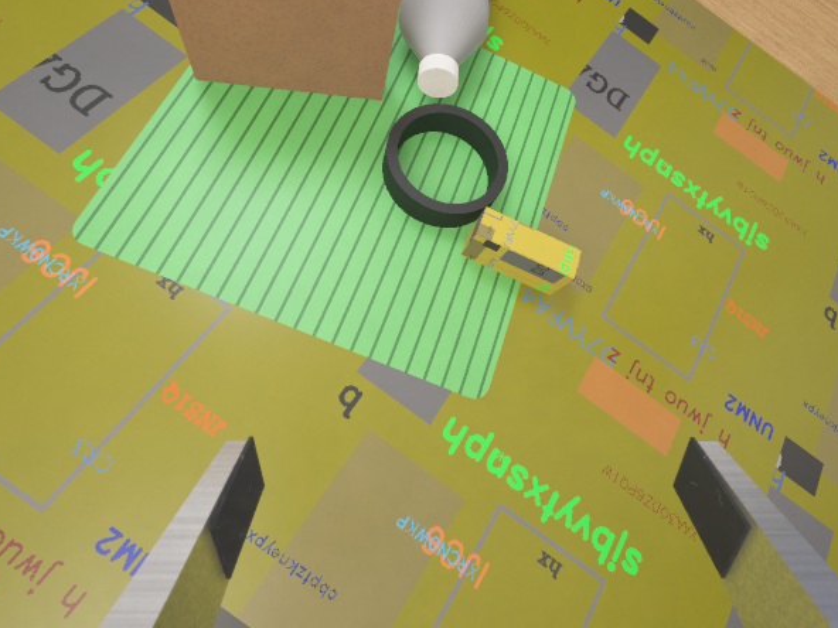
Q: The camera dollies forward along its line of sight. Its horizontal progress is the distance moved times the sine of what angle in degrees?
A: about 18 degrees
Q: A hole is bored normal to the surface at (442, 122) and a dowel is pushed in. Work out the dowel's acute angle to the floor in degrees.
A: about 0 degrees
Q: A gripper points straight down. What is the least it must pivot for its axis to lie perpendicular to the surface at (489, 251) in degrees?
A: about 90 degrees
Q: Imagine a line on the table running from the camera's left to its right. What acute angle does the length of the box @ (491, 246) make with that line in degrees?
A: about 21 degrees
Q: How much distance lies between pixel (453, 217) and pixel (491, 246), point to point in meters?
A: about 0.037 m
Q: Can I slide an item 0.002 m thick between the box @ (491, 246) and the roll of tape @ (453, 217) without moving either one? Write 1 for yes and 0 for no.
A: 1
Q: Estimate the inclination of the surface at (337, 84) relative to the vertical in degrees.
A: about 0 degrees
